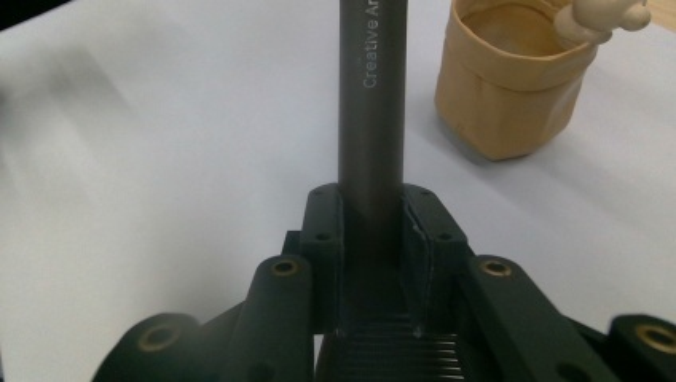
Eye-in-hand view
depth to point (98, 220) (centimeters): 24.3
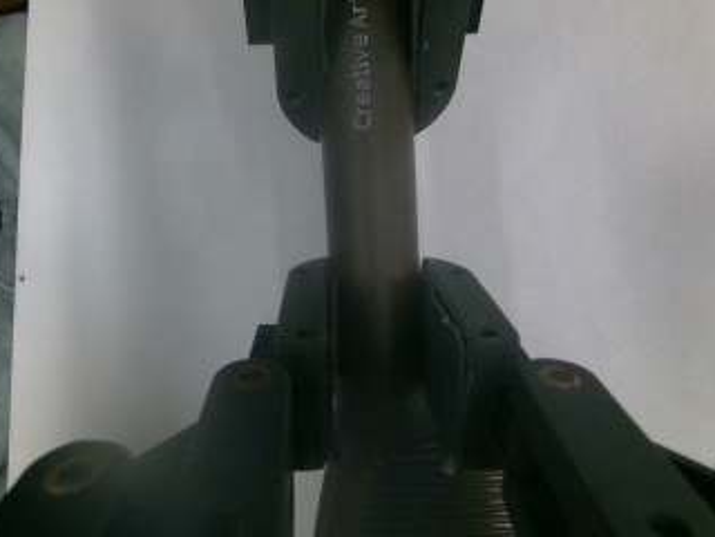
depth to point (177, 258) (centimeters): 15.4
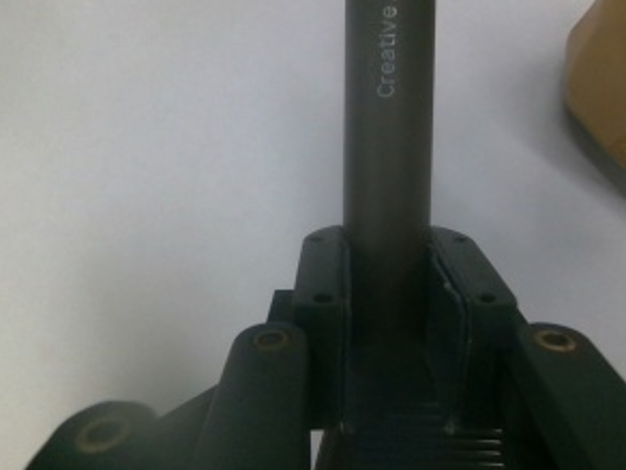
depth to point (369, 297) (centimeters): 8.7
